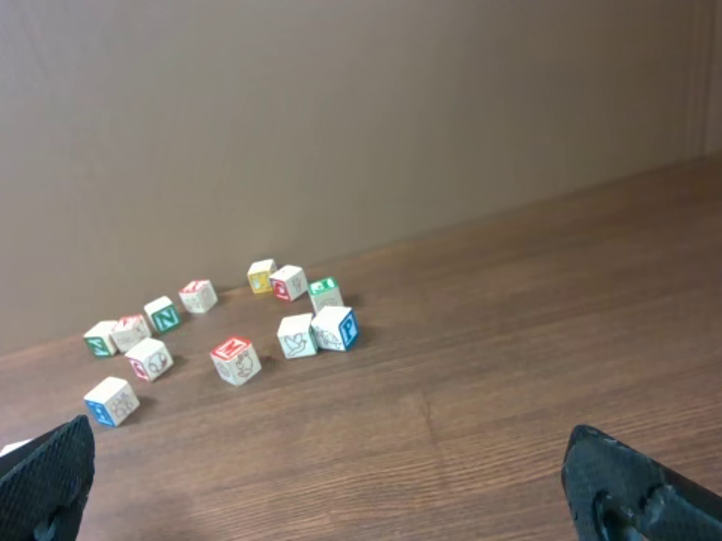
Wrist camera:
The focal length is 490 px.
**Question:** What lateral offset do the fingertips have to make up to be aligned with the white-and-green cube at column 325, row 290 (millimetres)? No need to be exact.
**Answer:** left by 7 mm

**Question:** In order to align with the airplane cube at column 112, row 400, should the arm translate left or right?
**Answer:** left

